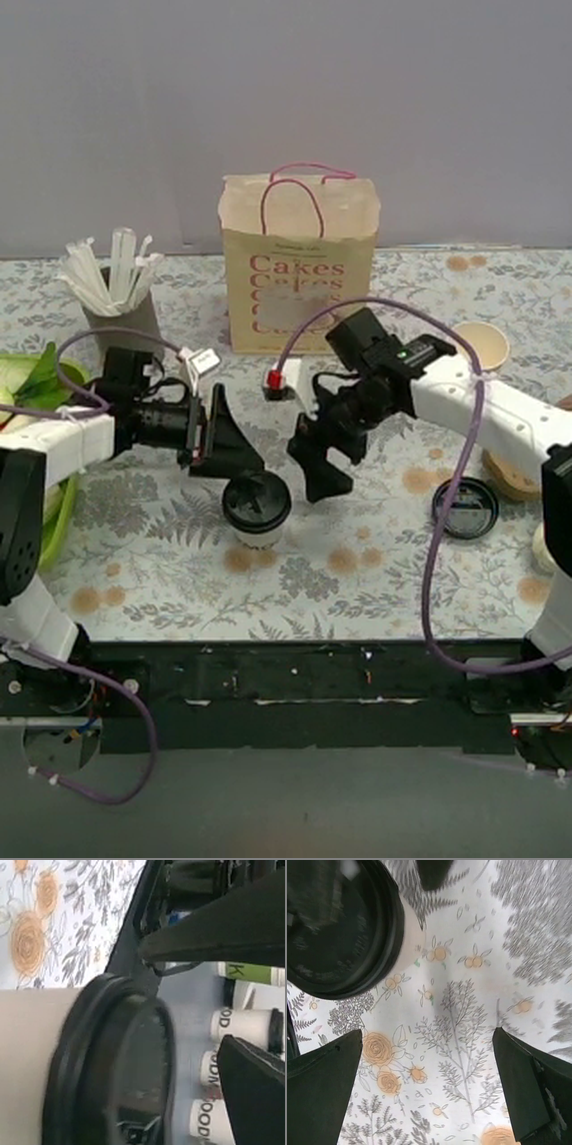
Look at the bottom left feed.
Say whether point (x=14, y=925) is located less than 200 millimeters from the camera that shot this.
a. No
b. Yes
a

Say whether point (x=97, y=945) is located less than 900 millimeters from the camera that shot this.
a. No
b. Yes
b

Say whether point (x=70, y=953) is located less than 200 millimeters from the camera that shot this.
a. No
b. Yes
a

